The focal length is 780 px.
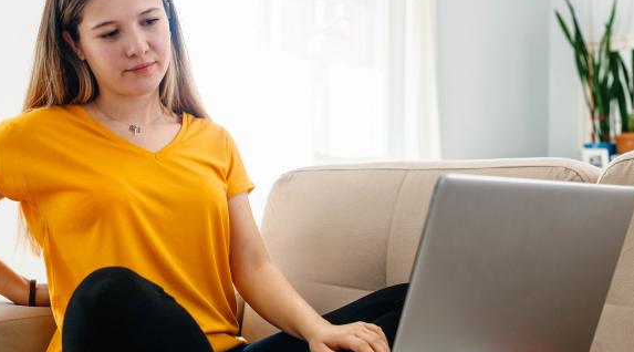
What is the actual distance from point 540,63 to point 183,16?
2.94 m

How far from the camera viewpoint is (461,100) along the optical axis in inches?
191

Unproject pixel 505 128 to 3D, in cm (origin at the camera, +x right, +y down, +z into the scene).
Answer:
(122, -31, 516)

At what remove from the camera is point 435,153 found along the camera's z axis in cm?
444

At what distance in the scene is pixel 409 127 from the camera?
4392mm

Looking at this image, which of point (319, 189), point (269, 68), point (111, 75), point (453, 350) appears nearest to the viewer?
point (453, 350)

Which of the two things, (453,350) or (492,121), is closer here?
(453,350)

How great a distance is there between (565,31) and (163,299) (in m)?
4.58

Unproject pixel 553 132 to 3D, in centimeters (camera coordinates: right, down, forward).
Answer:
(162, -30, 546)

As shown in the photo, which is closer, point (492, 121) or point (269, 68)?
point (269, 68)

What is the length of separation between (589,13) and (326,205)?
13.8 ft

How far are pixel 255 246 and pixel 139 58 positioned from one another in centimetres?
38

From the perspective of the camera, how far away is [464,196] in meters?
0.72

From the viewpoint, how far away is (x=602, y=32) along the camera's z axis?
5.13m

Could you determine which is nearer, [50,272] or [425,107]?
[50,272]

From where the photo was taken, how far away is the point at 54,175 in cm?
123

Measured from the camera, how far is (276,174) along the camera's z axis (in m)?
3.73

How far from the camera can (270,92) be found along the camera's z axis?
12.2ft

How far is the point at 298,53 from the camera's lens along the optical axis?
151 inches

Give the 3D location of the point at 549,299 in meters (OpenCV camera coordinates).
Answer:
(0.25, 0.13, 0.87)

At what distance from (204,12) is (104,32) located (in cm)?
225

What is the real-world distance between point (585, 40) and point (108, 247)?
4638 mm

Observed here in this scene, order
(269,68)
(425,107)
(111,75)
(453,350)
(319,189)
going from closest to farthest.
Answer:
(453,350) < (111,75) < (319,189) < (269,68) < (425,107)
